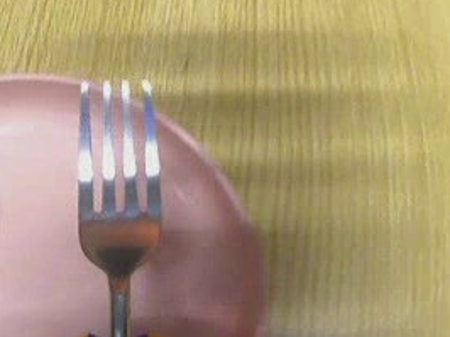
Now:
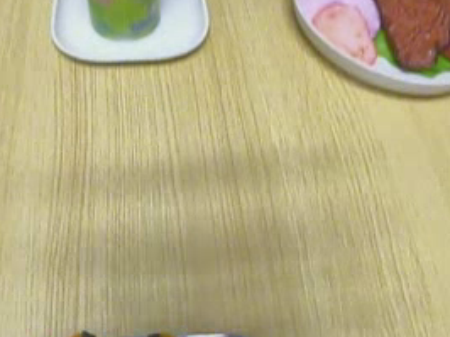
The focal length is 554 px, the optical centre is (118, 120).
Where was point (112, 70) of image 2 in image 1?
out of view
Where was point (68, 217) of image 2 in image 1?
out of view
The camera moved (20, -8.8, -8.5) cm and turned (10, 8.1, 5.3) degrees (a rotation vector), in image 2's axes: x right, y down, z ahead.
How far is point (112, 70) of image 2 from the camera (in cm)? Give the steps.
Same point in image 1: out of view, so can't triangulate
Depth ≈ 44.6 cm
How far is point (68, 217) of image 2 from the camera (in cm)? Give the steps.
Same point in image 1: out of view, so can't triangulate
Depth ≈ 36.4 cm
